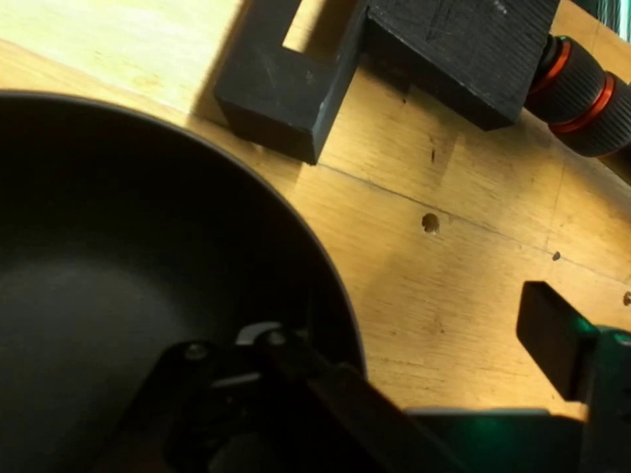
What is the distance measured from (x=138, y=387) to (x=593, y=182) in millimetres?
265

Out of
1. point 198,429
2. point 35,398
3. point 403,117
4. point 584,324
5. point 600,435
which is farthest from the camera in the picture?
point 403,117

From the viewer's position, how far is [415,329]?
0.758 feet

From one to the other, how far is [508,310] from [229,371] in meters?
0.187

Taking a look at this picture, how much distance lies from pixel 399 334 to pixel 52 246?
0.149 m

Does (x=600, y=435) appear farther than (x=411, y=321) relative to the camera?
No

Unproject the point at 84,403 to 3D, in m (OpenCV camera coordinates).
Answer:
(-0.079, 0.058, 0.169)

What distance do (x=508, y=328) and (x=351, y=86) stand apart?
0.150 metres

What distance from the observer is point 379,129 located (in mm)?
221

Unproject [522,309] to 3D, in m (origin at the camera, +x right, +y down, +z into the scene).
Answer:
(0.069, 0.025, 0.159)

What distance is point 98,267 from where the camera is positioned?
0.167m

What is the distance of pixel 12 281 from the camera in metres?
0.158

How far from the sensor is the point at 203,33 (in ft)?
0.621

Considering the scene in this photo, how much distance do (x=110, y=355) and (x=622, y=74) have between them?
1.033ft

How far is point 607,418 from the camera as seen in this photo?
0.273 feet

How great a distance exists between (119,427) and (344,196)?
14.4 centimetres

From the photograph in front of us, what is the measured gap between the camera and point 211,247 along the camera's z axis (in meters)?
0.168

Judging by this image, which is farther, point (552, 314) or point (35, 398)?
point (35, 398)

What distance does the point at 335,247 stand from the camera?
0.699ft

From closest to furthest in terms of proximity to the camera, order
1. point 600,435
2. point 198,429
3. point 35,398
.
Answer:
point 600,435 < point 198,429 < point 35,398

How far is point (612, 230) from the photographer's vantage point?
28.8 cm

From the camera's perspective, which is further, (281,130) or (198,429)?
(281,130)

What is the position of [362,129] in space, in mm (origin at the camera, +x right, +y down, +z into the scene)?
(21, -48, 218)
